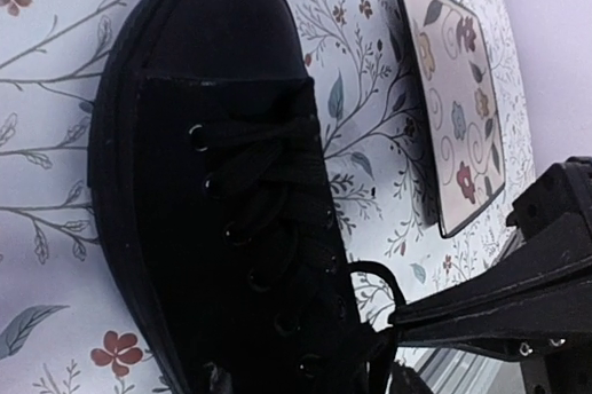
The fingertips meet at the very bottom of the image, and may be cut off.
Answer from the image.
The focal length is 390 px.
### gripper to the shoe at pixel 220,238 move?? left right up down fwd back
29 mm left, 21 mm up and 39 mm forward

